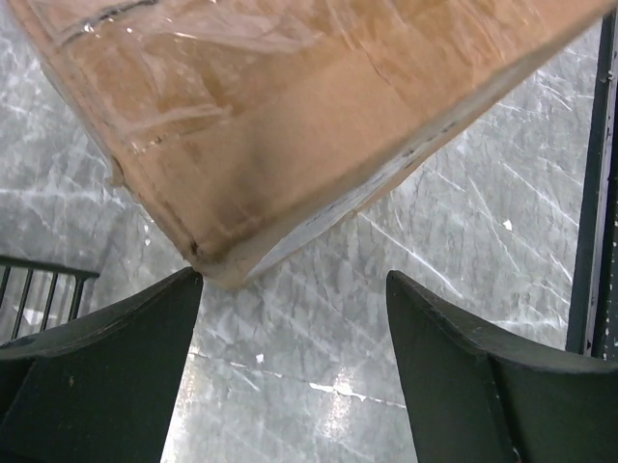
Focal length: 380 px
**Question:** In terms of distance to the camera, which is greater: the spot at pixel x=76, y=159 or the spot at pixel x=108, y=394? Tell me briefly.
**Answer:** the spot at pixel x=76, y=159

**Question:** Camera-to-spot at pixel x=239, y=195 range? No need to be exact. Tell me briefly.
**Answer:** Looks like 85 millimetres.

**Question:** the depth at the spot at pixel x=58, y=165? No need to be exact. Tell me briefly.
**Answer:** Depth: 282 millimetres.

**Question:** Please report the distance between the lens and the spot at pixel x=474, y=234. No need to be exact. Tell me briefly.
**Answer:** Looks like 331 millimetres.

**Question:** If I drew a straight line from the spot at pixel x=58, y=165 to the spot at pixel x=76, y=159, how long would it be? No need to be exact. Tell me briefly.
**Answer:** It's about 13 millimetres.

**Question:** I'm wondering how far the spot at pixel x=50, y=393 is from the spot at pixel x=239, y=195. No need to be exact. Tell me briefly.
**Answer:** About 51 millimetres apart.

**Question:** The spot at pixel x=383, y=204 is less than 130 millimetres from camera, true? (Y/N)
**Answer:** N

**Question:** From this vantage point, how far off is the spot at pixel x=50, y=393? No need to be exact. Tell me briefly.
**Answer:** Its depth is about 64 millimetres.

